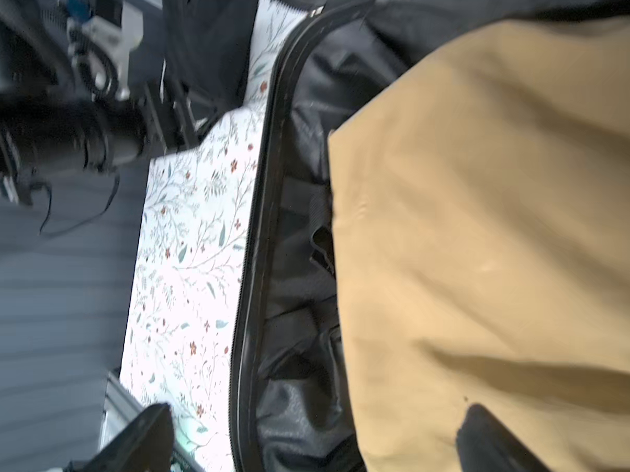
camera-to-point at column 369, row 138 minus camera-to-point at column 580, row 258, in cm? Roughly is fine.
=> 7
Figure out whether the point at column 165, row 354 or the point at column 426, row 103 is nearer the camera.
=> point at column 426, row 103
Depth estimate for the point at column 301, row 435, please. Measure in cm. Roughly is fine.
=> 26
